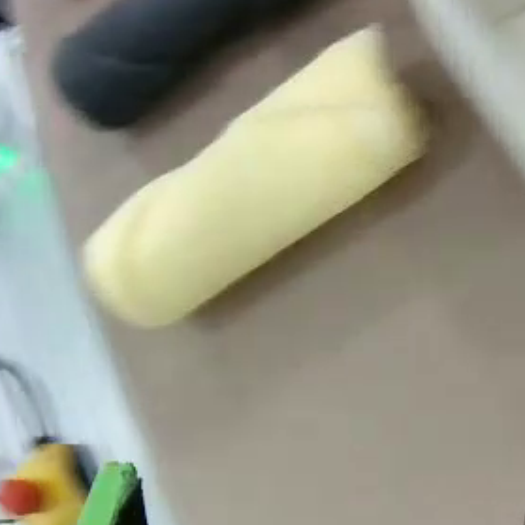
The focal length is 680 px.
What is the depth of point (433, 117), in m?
0.40
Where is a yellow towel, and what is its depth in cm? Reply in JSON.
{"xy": [256, 181], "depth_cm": 36.9}
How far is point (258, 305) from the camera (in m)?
0.43
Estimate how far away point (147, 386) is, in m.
0.46
